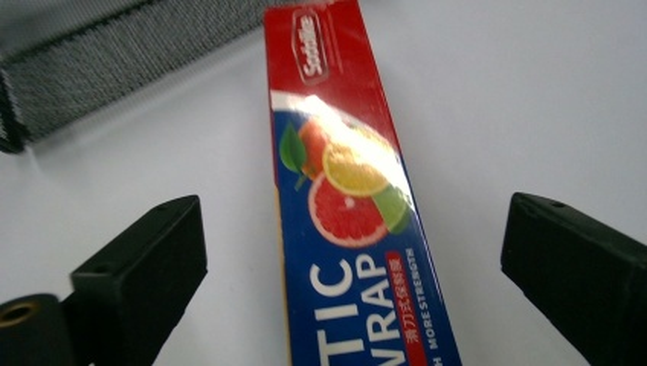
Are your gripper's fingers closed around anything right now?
No, they're open.

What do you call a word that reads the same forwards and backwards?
A palindrome

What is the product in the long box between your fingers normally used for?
Wrapping and covering food

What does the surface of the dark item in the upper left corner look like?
It has a fine, grey mesh texture with a black edge.

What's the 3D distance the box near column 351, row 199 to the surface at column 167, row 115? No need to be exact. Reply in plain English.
It's about 16 centimetres.

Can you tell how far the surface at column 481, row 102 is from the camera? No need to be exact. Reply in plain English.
The depth is 21 centimetres.

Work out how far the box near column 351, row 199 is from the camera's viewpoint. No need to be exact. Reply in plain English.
12 centimetres from the camera.

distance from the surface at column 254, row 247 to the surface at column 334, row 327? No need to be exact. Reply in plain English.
8 centimetres

